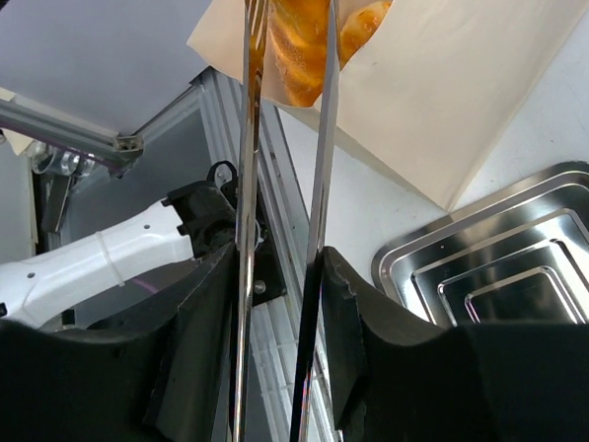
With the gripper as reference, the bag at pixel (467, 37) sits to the right.
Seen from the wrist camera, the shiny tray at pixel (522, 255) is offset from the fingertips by 24.0 centimetres right.
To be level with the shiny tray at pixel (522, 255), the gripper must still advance 13.5 centimetres.
